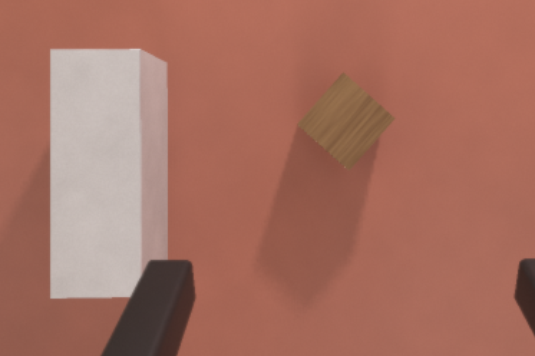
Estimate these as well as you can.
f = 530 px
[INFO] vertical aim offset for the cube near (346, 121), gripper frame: 8 millimetres up.
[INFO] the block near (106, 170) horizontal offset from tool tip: 101 millimetres to the left.
